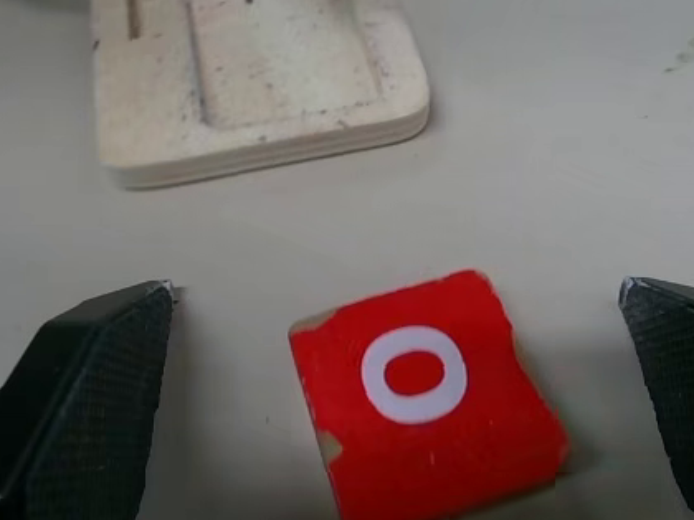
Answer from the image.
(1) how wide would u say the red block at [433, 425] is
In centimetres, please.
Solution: The red block at [433, 425] has a width of 2.9 cm.
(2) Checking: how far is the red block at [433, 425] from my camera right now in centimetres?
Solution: The distance between the lens and the red block at [433, 425] is 8.5 cm.
